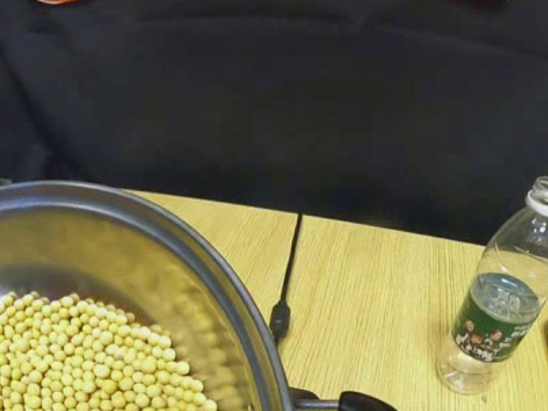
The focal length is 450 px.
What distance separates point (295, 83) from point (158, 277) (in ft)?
1.365

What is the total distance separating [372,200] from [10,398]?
53.3 cm

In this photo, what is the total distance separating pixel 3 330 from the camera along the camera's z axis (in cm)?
20.5

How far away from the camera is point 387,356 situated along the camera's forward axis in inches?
14.40

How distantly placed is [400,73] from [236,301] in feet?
1.482

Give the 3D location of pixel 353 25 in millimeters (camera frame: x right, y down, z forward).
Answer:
(88, -253, 480)

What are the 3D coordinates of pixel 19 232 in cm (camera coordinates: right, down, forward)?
(-13.6, 1.1, 20.2)

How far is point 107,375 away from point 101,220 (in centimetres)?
8.9

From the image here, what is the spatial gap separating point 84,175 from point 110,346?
58.9cm

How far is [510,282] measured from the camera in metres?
0.267

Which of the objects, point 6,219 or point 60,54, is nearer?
point 6,219

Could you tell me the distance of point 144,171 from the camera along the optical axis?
68.2cm

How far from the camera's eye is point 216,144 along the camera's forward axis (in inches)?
24.51

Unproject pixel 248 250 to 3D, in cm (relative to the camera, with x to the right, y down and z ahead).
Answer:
(-3.0, 6.0, 51.0)

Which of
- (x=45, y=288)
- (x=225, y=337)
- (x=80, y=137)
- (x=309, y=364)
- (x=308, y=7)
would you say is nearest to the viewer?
(x=225, y=337)

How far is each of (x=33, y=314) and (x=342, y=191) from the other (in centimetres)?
47.5

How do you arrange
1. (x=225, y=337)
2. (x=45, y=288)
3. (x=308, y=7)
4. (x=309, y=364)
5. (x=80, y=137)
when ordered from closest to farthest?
(x=225, y=337) → (x=45, y=288) → (x=309, y=364) → (x=308, y=7) → (x=80, y=137)

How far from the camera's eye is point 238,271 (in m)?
0.472

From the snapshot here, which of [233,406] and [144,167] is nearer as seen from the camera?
[233,406]

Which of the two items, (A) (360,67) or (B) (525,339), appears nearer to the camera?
(B) (525,339)

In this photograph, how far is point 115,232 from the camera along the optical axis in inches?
7.45

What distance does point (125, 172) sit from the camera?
694mm

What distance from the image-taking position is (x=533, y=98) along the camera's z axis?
1.527 feet
